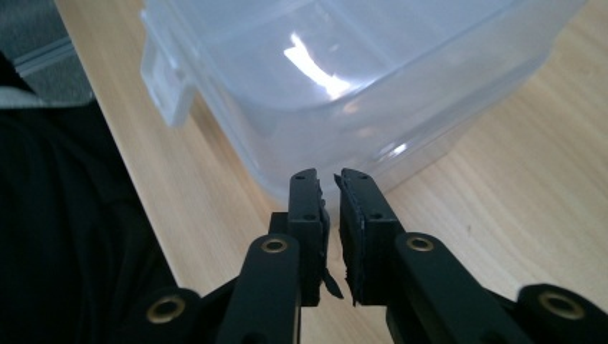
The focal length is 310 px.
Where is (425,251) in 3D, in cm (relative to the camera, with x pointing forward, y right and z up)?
(6.5, 2.6, -1.7)

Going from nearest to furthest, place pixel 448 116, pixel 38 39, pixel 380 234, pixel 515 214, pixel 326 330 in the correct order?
pixel 380 234 < pixel 448 116 < pixel 326 330 < pixel 515 214 < pixel 38 39

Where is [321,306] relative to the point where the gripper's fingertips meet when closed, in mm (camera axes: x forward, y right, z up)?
(120, 5, -94)

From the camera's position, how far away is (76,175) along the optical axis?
11.64 inches

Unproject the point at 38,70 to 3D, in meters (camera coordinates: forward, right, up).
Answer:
(1.205, -1.033, 0.394)

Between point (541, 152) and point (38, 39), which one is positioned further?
point (38, 39)

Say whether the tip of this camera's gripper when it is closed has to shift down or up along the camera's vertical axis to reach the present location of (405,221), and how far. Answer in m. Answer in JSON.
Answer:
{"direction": "down", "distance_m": 0.034}

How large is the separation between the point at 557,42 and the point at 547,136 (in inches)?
4.51

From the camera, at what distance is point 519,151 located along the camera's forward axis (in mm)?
271

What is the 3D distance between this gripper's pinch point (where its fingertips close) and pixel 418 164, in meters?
0.166

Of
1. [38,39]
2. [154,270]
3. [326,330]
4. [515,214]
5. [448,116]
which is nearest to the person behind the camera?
[448,116]

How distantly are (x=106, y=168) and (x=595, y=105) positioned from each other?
1.560ft

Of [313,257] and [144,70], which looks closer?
[313,257]

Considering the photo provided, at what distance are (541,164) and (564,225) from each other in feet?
0.175

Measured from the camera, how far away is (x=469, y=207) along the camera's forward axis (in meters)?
0.254

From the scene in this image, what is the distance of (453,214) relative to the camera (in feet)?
0.830

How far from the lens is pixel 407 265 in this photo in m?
0.061

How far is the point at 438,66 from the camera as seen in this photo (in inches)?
5.97

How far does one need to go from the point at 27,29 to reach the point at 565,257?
1.842 m

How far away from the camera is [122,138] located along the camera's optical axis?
0.979ft

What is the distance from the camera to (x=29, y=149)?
29.4 cm

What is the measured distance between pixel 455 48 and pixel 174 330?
16.2 centimetres

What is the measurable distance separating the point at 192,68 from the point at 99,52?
0.717ft

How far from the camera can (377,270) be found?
74 millimetres

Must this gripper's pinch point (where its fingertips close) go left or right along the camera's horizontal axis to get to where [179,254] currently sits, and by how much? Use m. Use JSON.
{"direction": "left", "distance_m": 0.109}

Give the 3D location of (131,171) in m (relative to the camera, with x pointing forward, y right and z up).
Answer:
(0.284, -0.158, 0.001)

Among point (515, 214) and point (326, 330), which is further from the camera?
point (515, 214)
